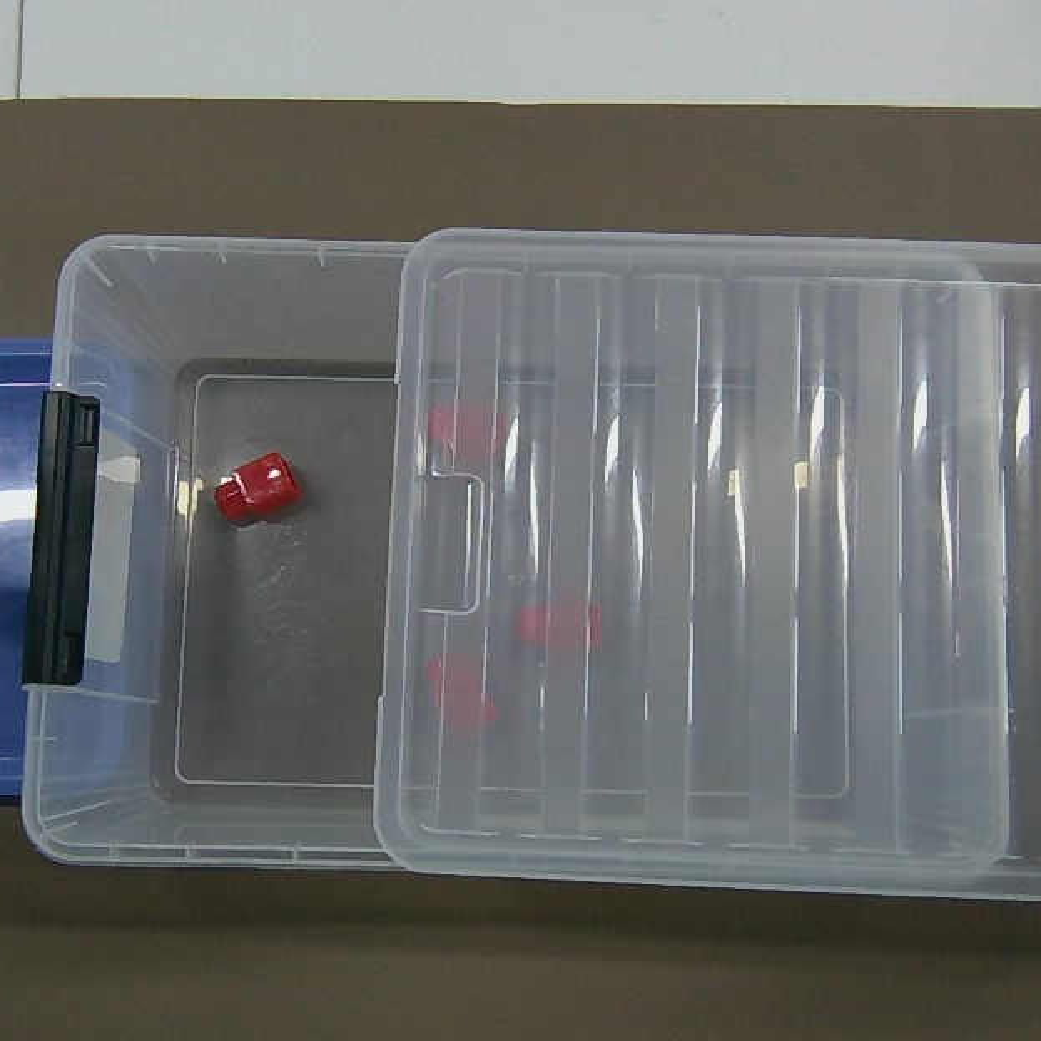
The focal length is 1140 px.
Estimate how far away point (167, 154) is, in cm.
88.9
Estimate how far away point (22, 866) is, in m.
0.83
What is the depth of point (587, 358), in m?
0.70
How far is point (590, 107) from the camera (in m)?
0.90
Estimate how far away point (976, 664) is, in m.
0.68
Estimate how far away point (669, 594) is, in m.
0.68
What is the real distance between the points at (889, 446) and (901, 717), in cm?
16.2
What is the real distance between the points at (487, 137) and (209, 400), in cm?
29.7
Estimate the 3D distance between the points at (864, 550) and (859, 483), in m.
0.04
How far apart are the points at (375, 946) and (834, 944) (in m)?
0.33
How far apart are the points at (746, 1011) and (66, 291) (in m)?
0.67
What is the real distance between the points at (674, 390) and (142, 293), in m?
0.43
